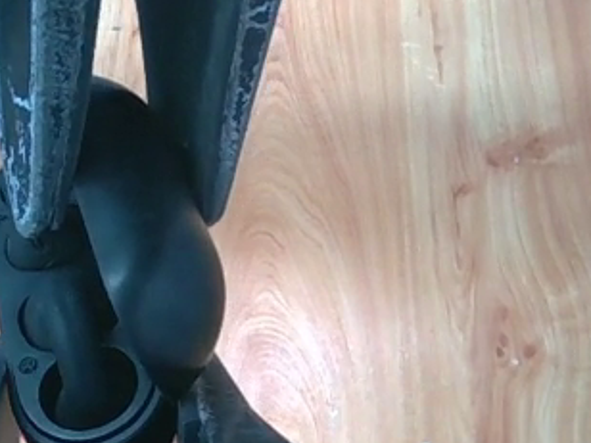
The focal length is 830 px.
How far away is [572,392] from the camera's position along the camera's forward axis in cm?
35.7

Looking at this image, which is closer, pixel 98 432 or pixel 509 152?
pixel 98 432

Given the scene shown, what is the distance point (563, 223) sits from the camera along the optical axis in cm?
38.3

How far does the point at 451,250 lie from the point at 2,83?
297mm

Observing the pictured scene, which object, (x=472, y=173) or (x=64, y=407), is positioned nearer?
(x=64, y=407)

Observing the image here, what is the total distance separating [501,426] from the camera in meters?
0.357

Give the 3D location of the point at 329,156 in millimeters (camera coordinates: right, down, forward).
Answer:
(14, -32, 421)

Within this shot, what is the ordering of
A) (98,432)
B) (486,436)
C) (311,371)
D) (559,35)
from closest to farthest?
(98,432)
(486,436)
(311,371)
(559,35)

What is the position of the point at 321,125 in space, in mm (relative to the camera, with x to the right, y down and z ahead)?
(11, -48, 428)

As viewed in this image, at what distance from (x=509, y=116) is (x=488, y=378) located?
0.401 feet

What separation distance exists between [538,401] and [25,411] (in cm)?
28.4

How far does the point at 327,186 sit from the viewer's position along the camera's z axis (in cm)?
41.5

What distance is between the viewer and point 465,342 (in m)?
0.373

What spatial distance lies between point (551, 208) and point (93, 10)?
12.33 inches

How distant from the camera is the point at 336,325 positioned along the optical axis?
388 mm

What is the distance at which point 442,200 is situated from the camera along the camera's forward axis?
1.308 ft

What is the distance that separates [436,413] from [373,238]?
0.085 metres

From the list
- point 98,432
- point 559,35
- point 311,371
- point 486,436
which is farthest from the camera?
point 559,35

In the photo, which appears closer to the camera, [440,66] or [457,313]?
[457,313]

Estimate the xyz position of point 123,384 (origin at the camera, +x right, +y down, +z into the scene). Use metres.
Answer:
(-0.024, 0.023, 0.112)

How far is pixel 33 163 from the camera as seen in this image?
114 mm

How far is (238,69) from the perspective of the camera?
0.121m

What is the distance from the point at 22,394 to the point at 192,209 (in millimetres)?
37
